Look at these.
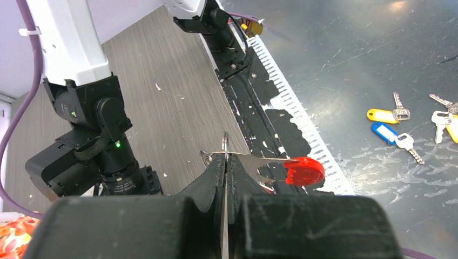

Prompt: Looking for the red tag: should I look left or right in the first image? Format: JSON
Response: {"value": "right"}

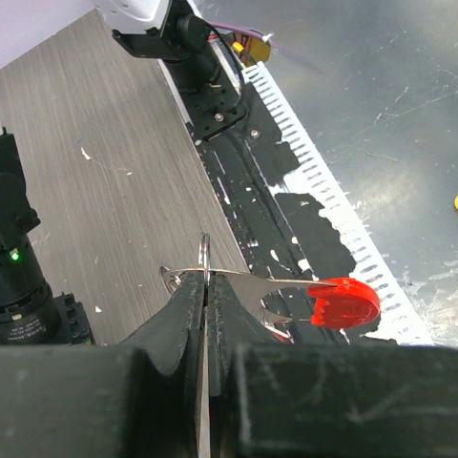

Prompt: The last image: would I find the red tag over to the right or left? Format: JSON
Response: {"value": "right"}

